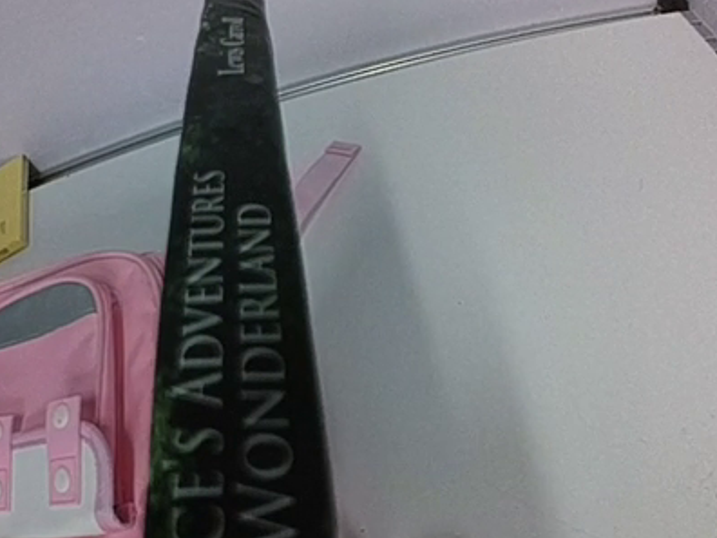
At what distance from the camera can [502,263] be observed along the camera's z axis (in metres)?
0.398

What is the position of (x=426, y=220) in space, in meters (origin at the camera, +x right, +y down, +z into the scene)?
(0.048, -0.034, 0.435)

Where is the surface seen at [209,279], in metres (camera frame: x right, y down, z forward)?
(-0.019, 0.001, 0.077)

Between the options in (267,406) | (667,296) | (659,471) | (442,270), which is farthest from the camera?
(442,270)

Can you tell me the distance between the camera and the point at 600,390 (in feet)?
1.088

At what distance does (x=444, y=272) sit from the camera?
1.330ft

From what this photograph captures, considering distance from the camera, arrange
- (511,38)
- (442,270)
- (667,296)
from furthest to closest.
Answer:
(511,38)
(442,270)
(667,296)

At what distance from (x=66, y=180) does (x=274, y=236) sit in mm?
584

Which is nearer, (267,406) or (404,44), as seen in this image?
(267,406)

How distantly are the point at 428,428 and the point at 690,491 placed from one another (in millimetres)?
152

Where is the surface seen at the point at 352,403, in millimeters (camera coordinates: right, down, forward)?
(-3, 79, 365)

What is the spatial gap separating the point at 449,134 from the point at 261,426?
0.443 m

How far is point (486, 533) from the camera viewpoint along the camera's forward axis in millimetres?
300

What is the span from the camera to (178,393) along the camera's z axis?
0.066 m

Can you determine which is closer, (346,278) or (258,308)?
(258,308)

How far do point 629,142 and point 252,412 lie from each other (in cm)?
44.1

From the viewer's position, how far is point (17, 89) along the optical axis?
1.822 ft

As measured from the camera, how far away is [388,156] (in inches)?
19.00

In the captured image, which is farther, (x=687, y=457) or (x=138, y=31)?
(x=138, y=31)

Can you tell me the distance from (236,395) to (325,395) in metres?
0.312

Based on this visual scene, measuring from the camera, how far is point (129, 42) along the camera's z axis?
1.777ft

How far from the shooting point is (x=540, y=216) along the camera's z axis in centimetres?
41.3

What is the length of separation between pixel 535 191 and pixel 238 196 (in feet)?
1.214
